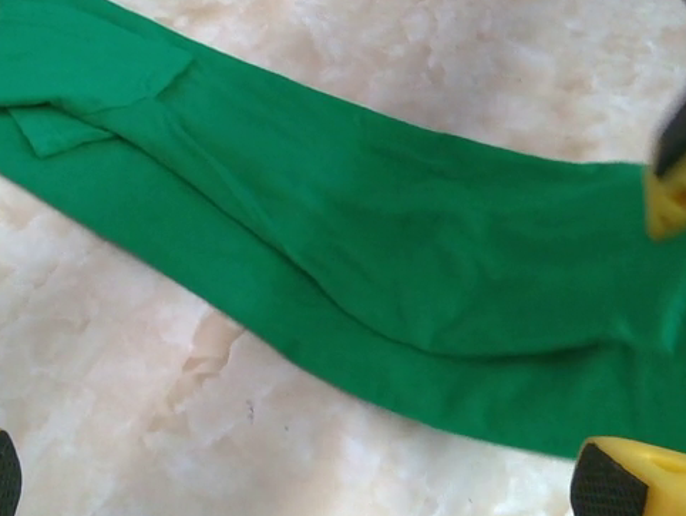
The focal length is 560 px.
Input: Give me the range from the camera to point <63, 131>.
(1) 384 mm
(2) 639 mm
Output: 1
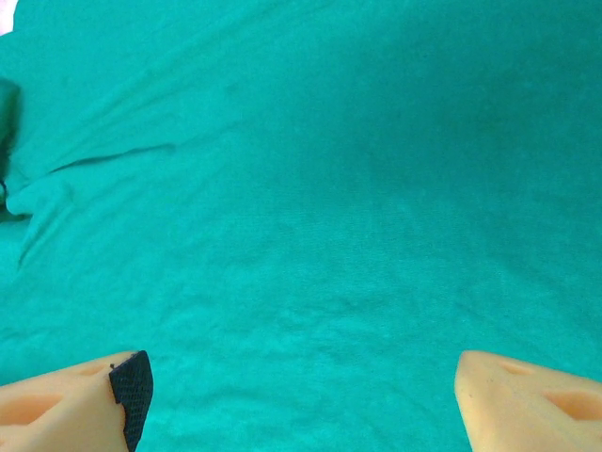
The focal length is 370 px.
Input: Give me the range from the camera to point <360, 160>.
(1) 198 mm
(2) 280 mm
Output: 1
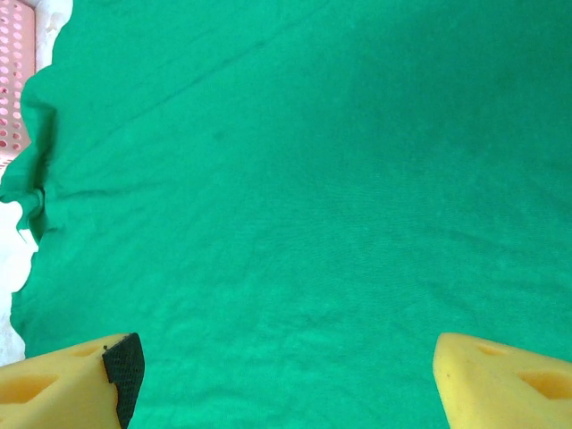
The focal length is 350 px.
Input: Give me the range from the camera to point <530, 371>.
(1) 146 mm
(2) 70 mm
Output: 2
